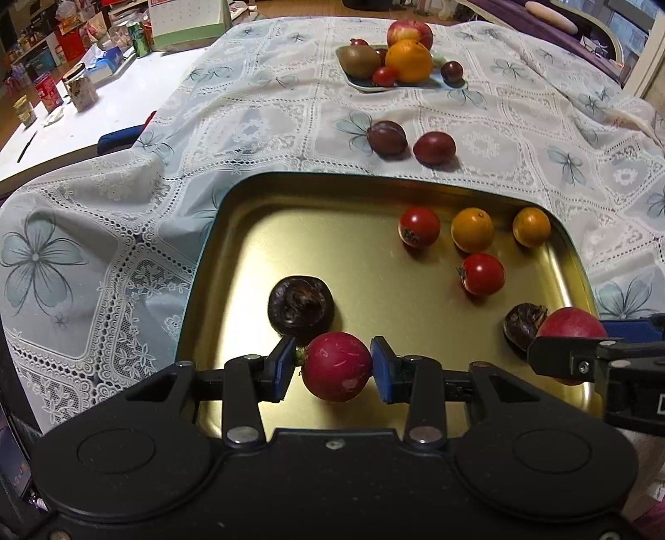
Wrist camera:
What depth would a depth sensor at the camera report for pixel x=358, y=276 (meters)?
0.236
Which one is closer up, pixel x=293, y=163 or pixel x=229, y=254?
pixel x=229, y=254
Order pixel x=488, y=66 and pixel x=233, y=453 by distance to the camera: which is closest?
pixel x=233, y=453
